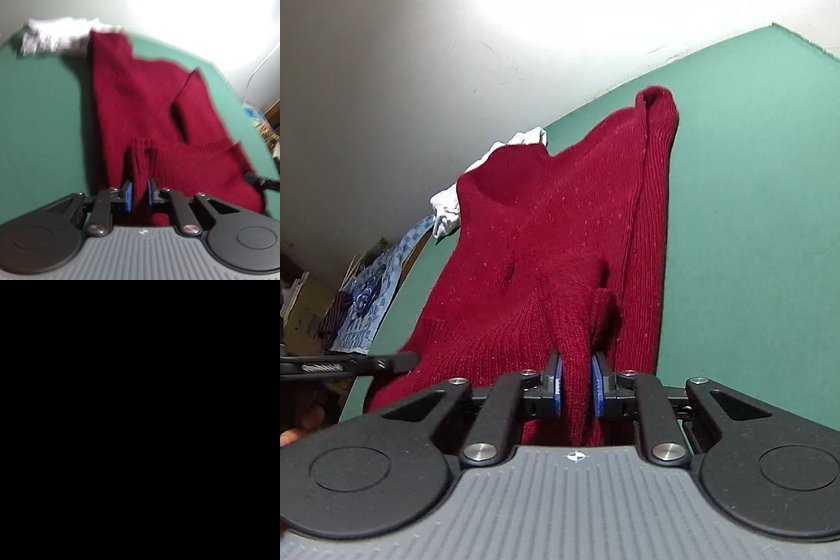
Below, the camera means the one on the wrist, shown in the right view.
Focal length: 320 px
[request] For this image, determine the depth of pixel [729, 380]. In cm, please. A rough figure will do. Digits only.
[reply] 12
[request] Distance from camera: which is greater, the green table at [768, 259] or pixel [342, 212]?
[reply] pixel [342, 212]
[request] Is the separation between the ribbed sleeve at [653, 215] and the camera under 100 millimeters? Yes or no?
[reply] no
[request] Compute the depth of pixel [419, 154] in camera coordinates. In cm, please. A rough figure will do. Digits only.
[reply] 76
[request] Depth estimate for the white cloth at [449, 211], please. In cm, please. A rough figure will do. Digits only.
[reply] 53
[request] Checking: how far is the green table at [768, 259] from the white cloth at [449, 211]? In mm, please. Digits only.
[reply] 497
